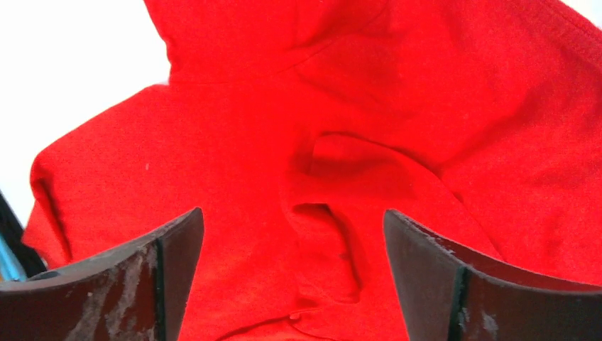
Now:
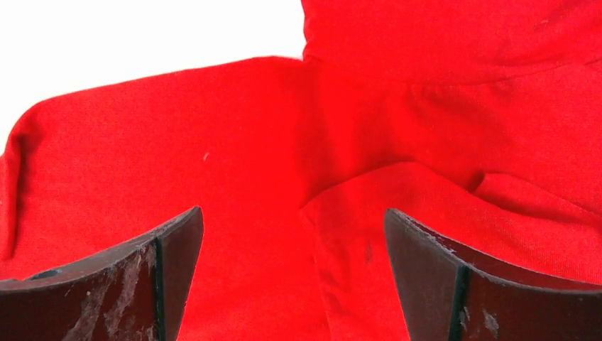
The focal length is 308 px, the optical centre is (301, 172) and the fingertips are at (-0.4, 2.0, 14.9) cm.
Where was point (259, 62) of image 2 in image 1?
[148, 91]
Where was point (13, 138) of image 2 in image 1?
[34, 183]
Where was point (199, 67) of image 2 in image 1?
[115, 105]
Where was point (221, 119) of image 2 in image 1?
[144, 139]
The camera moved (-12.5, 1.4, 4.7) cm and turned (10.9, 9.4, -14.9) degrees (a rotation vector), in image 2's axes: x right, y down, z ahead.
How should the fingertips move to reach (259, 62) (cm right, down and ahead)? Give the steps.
Match in image 1: (148, 91)
Lens distortion: small
Corrected for the turn = (148, 91) rotated by (-10.9, -9.4, 14.9) degrees = (109, 102)
Parallax in x = 109 - 259 = -150 px
Pixels from centre = 109 - 301 = -192 px
Depth = (focal length · move right - pixels from centre · move ahead) / parallax = (308 · (-12.5) - (-192) · 4.7) / (-150) = (-3850 - (-902.4)) / (-150) = -2947.6 / (-150) = 19.7 cm
Right of the camera = (x - centre x) · depth / focal length = (259 - 301) · 19.7 / 308 = -2.7 cm
Down from the camera = (y - centre y) · depth / focal length = (62 - 172) · 19.7 / 308 = -7.0 cm
From the fingertips = (right, down, depth) - fingertips = (-2.7, -7.0, 19.7) - (-0.4, 2.0, 14.9) = (-2.3, -9.0, 4.8) cm
If I closed now, would that point be between the fingertips? no
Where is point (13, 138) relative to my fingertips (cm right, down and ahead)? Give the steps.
Match in image 1: (34, 183)
Lens distortion: small
Corrected for the turn = (34, 183) rotated by (-10.9, -9.4, 14.9) degrees = (-71, 159)
Parallax in x = -71 - 13 = -84 px
Pixels from centre = -71 - 301 = -372 px
Depth = (focal length · move right - pixels from centre · move ahead) / parallax = (308 · (-12.5) - (-372) · 4.7) / (-84) = (-3850 - (-1748.4)) / (-84) = -2101.6 / (-84) = 25.0 cm
Right of the camera ≈ -23.7 cm
Down from the camera ≈ -2.8 cm
From the fingertips = (right, down, depth) - fingertips = (-23.7, -2.8, 25.0) - (-0.4, 2.0, 14.9) = (-23.3, -4.8, 10.1) cm
If I closed now, would that point be between the fingertips? no
